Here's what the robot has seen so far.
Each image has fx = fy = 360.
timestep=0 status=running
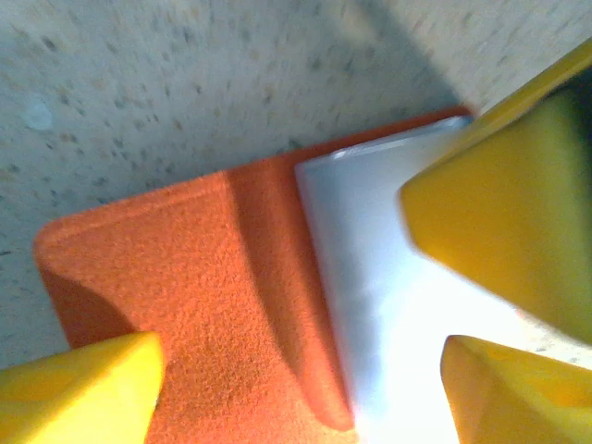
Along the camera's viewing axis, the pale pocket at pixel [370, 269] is 5.1 in out.
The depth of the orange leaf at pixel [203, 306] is 4.4 in.
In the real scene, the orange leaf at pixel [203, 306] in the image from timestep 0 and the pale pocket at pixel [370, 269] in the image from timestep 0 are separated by 2.3 in, point to point.
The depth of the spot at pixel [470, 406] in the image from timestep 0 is 3.1 in.
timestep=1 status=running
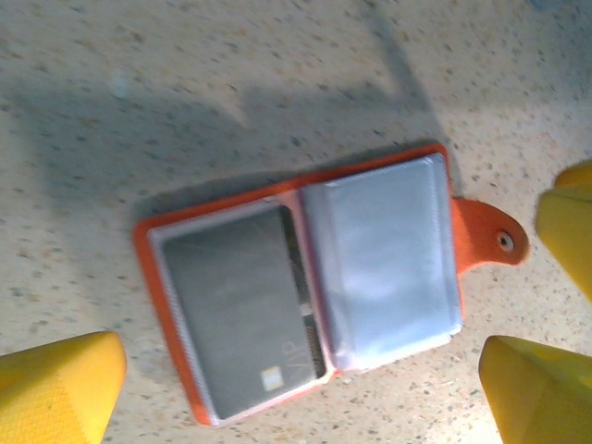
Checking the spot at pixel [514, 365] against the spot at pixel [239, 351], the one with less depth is the spot at pixel [514, 365].
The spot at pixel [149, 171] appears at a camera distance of 5.7 in.
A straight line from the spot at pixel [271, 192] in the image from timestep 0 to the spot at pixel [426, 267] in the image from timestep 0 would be 2.6 in long.
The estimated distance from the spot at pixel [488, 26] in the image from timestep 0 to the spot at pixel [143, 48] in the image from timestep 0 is 4.9 in.
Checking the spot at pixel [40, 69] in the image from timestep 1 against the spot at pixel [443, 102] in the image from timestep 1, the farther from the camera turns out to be the spot at pixel [443, 102] in the image from timestep 1.
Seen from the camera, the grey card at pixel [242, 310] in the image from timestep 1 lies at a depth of 6.1 in.
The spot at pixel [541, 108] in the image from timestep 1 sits 7.4 in from the camera.
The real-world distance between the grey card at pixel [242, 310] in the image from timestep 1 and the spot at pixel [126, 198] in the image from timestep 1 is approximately 2.6 in.
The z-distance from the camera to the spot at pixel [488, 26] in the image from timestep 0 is 5.4 in.
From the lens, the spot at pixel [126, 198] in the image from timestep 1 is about 5.7 in away.
